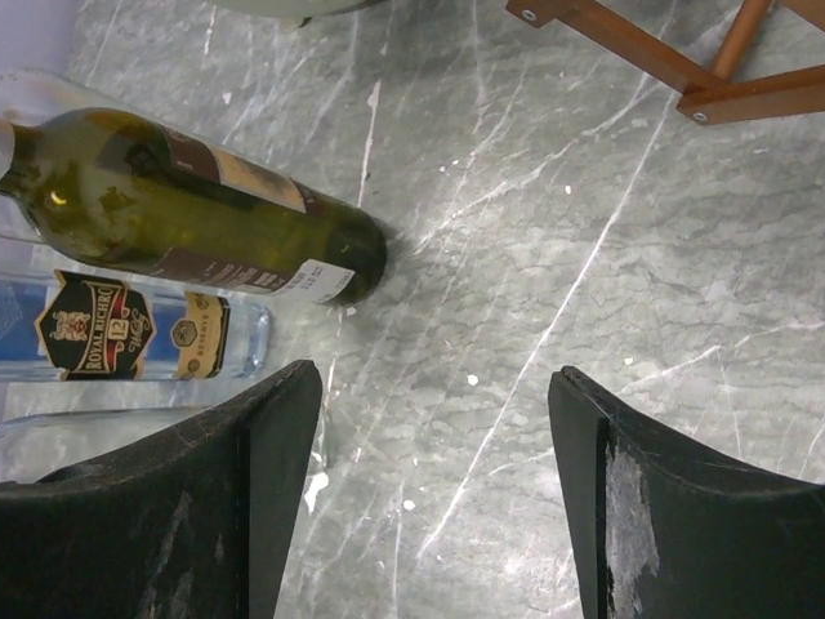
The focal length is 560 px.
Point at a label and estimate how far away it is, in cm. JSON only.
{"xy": [94, 323], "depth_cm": 33.4}
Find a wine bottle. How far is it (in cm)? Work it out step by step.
Location: (143, 200)
Edge pixels: (126, 270), (152, 121)
Apparent size = sqrt((152 - 126)**2 + (270 - 121)**2) = 151 px
Physical size ~ 7.2 cm
Distance from the camera = focal length * physical size / apparent size = 560 * 7.2 / 151 = 26.7 cm
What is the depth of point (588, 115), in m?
0.336
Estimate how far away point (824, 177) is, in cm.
27.2
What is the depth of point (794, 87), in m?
0.224
